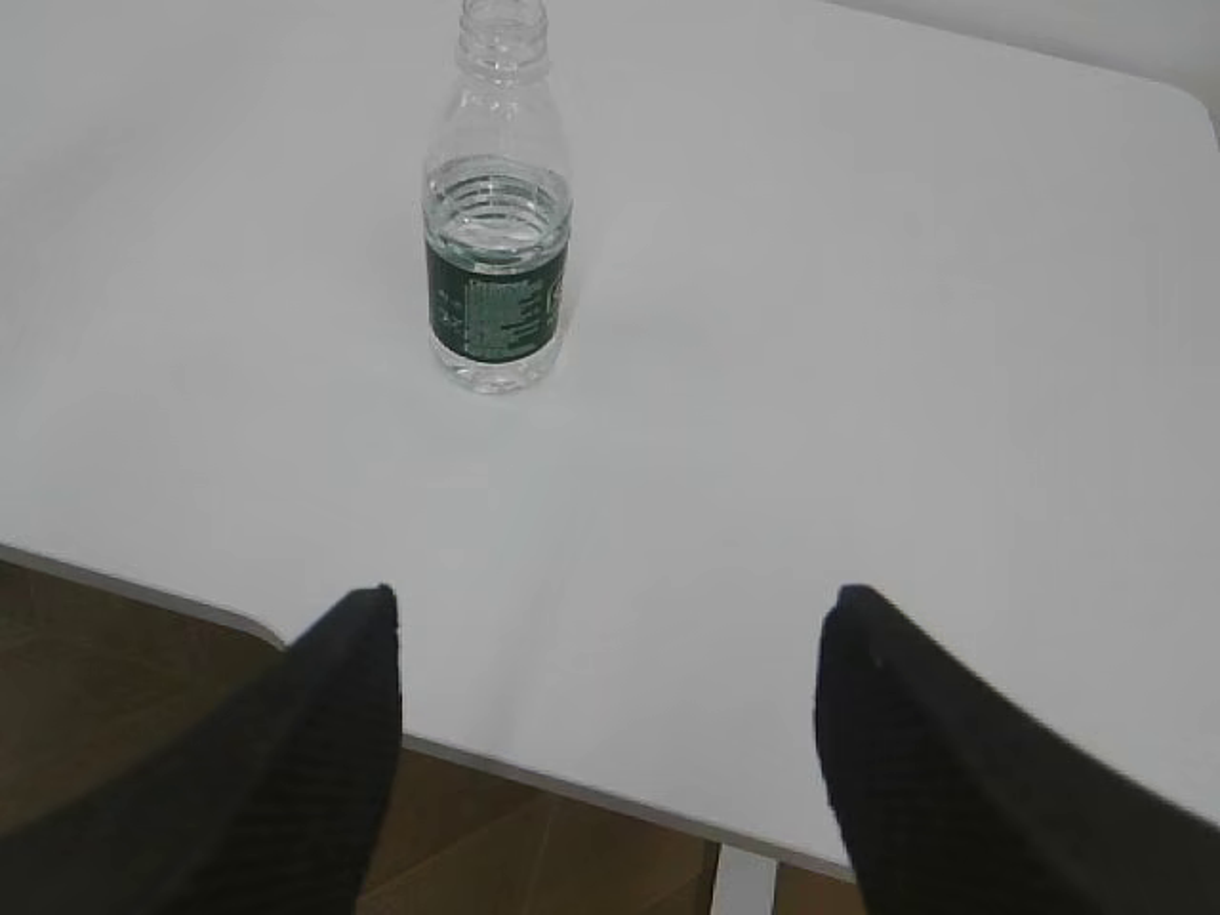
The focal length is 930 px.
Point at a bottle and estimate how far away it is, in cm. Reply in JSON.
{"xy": [498, 218], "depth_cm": 35.8}
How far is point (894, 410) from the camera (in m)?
0.458
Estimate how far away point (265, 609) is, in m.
0.359
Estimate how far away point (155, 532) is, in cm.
37.2
